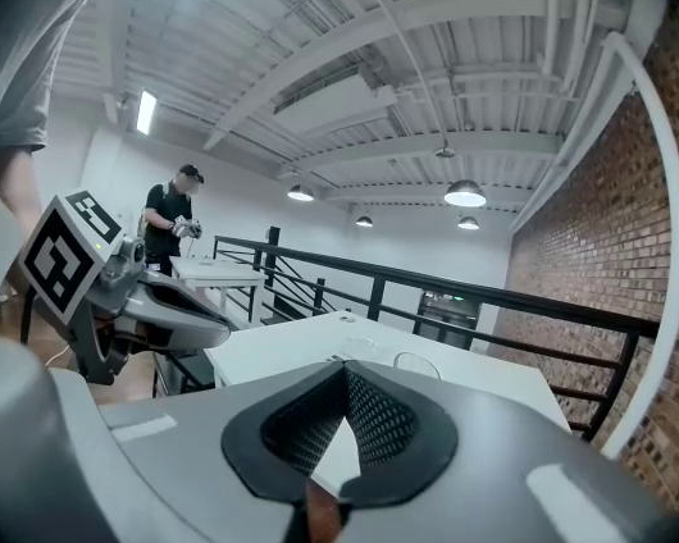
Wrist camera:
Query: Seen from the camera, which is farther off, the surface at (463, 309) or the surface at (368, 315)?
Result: The surface at (463, 309).
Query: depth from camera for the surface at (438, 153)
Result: 195 cm.
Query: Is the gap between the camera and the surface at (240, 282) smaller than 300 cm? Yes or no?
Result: Yes.
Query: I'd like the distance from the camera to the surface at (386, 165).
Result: 369 cm.
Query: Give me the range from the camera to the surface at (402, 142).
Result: 256 cm.
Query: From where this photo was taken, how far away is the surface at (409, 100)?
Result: 180 cm.
